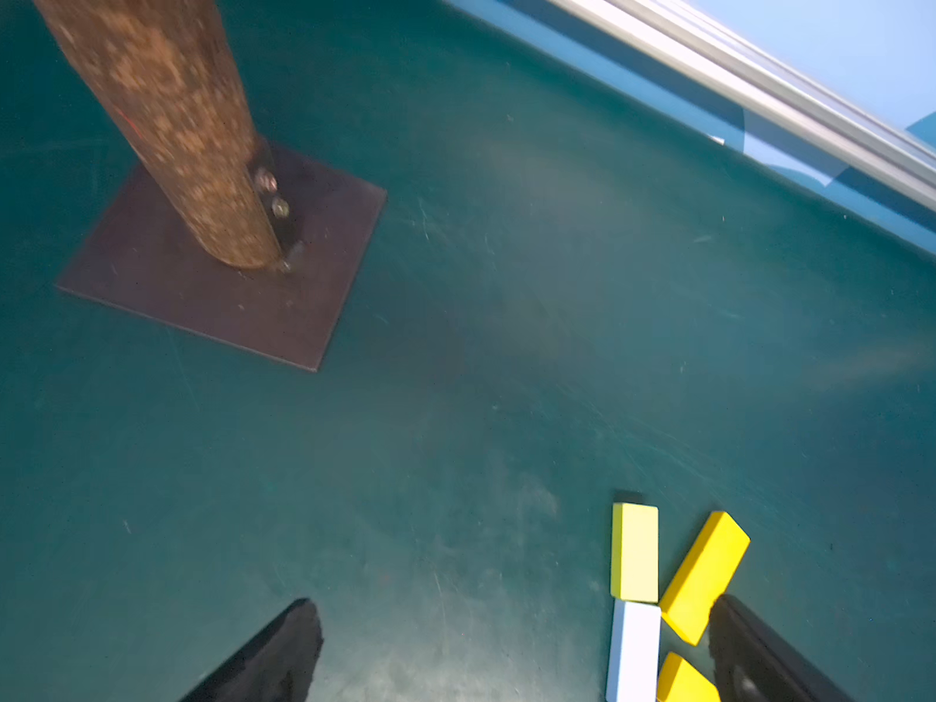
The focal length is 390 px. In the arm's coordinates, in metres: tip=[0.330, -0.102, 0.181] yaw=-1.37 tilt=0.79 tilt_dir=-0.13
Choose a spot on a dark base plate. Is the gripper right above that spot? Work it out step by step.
Dark base plate: pixel (140, 267)
Going straight down, the gripper lands at: (432, 528)
Error right in the picture ~ -0.178 m
Error up in the picture ~ 0.142 m
Picture right, in the arm's axes = (cos(yaw), sin(yaw)) = (cos(-1.37), sin(-1.37)) = (0.199, -0.980)
Picture up, in the arm's axes = (-sin(yaw), cos(yaw)) = (0.980, 0.199)
Move = error right * picture right + error up * picture up = -0.178 * (0.199, -0.980) + 0.142 * (0.980, 0.199) = (0.104, 0.203) m
New position = tip + move = (0.330, -0.102) + (0.104, 0.203) = (0.434, 0.101) m
Distance to move = sqrt(0.104**2 + 0.203**2) = 0.228 m
Lined up (within 0.02 m)? 0.228 >= 0.02, so no
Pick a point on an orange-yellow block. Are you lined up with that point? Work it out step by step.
Orange-yellow block: pixel (702, 578)
Going straight down, the gripper lands at: (432, 528)
Error right in the picture ~ 0.191 m
Error up in the picture ~ -0.037 m
Picture right, in the arm's axes = (cos(yaw), sin(yaw)) = (cos(-1.37), sin(-1.37)) = (0.199, -0.980)
Picture up, in the arm's axes = (-sin(yaw), cos(yaw)) = (0.980, 0.199)
Move = error right * picture right + error up * picture up = 0.191 * (0.199, -0.980) + (-0.037) * (0.980, 0.199) = (0.002, -0.195) m
New position = tip + move = (0.330, -0.102) + (0.002, -0.195) = (0.332, -0.297) m
Distance to move = sqrt(0.002**2 + (-0.195)**2) = 0.195 m
Lined up (within 0.02 m)? 0.195 >= 0.02, so no
